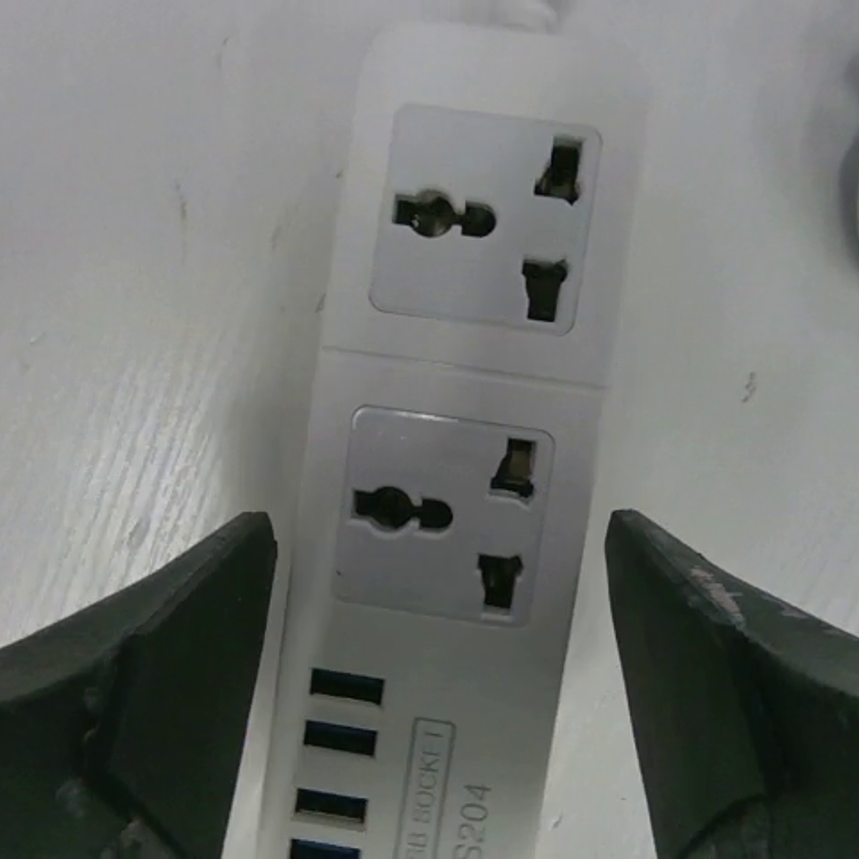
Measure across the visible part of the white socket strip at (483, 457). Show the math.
Physical span ≈ 4.9 cm
Edge pixels: (306, 432), (592, 473)
Span in pixels = √((592 - 306)² + (473 - 432)²) = 289 px
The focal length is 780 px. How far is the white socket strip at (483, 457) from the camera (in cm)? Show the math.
Distance from the camera = focal length × physical span / span in pixels = 780 × 4.9 / 289 = 13.2 cm
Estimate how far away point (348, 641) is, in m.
0.13
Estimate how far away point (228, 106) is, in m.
0.15
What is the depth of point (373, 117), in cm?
13.2
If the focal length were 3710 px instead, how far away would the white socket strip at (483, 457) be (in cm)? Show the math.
Distance from the camera = focal length × physical span / span in pixels = 3710 × 4.9 / 289 = 62.9 cm
